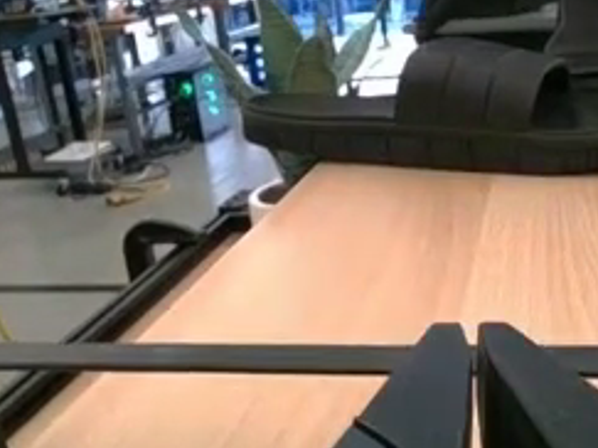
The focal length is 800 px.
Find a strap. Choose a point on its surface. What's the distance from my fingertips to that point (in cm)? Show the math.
Where the fingertips would meet: pixel (466, 348), depth: about 11.0 cm
Strap: pixel (476, 82), depth: about 42.0 cm
Forward = object depth - fingertip depth = 42.0 - 11.0 = 31.0 cm
Right of the fingertips: about 3.4 cm
Down from the fingertips: about -8.6 cm
Distance = sqrt(forward^2 + right^2 + down^2) = sqrt(31.0^2 + 3.4^2 + (-8.6)^2) = 32.3 cm
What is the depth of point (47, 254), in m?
3.304
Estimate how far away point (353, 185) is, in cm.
42.2
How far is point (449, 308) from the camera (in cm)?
29.0
